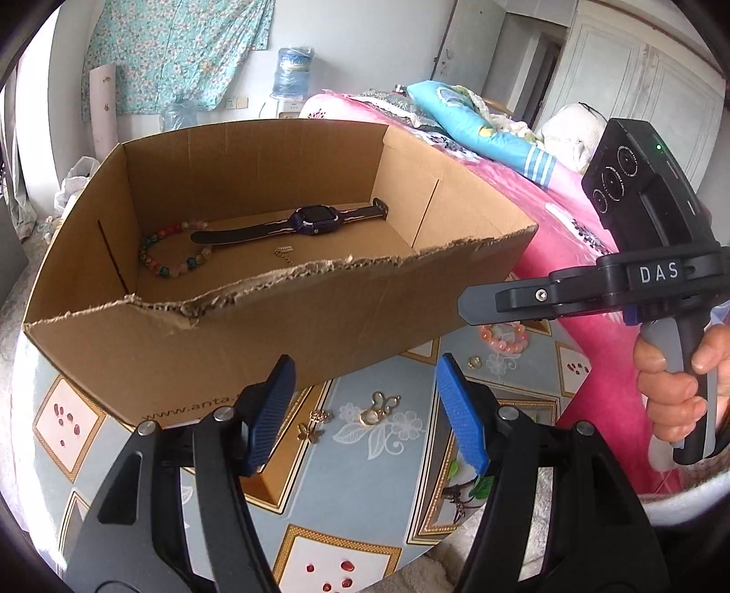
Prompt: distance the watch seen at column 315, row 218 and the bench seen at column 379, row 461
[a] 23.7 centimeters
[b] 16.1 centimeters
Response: [a] 23.7 centimeters

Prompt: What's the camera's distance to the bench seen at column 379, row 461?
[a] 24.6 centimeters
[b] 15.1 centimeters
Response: [b] 15.1 centimeters

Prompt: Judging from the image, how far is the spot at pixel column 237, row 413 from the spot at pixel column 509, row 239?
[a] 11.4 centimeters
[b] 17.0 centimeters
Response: [b] 17.0 centimeters

